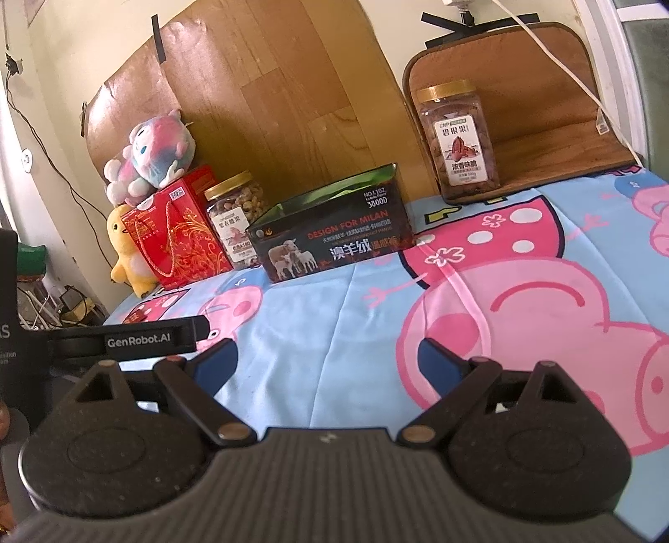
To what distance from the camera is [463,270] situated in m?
0.269

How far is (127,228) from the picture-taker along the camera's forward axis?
54.8 centimetres

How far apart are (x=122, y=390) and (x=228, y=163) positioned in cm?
59.2

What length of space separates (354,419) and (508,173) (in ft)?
1.343

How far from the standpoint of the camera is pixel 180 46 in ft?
1.488

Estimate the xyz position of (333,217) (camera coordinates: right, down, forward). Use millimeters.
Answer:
(7, -58, 352)

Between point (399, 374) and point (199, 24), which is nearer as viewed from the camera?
point (399, 374)

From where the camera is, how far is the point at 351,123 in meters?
0.498

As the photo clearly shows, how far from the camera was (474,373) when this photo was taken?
7.8cm

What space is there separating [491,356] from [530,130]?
1.429 feet

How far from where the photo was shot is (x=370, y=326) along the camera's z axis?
0.853ft

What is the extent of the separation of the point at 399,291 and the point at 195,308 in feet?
1.042

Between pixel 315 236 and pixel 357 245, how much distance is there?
0.167ft

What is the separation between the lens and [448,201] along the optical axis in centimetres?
41.8

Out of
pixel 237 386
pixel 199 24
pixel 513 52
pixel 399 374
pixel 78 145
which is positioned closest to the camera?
pixel 399 374

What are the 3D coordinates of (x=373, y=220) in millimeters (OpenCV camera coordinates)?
(51, -54, 342)

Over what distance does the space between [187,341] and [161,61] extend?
642 mm

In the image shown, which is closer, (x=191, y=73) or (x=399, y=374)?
(x=399, y=374)

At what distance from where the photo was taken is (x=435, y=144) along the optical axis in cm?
39.4

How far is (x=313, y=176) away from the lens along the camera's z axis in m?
0.564

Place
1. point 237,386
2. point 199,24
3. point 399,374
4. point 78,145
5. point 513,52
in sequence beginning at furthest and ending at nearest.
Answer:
point 78,145 > point 199,24 > point 513,52 > point 237,386 > point 399,374

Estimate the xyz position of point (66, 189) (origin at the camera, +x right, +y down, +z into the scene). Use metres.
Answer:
(-0.764, -0.235, 0.650)

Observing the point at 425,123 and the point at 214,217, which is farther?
the point at 214,217
